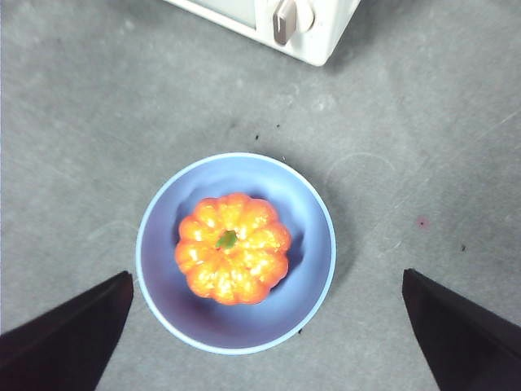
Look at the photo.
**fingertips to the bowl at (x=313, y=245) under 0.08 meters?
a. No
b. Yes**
a

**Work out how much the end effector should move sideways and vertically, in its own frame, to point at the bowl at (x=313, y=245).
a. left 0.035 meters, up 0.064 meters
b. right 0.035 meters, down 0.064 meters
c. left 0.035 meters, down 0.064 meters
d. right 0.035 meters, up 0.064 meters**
b

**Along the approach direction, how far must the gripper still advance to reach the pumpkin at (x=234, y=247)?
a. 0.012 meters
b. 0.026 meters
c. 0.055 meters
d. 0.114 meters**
d

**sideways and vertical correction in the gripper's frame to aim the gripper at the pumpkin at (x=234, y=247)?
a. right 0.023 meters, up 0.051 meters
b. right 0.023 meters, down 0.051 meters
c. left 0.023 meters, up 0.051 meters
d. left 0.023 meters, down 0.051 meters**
d

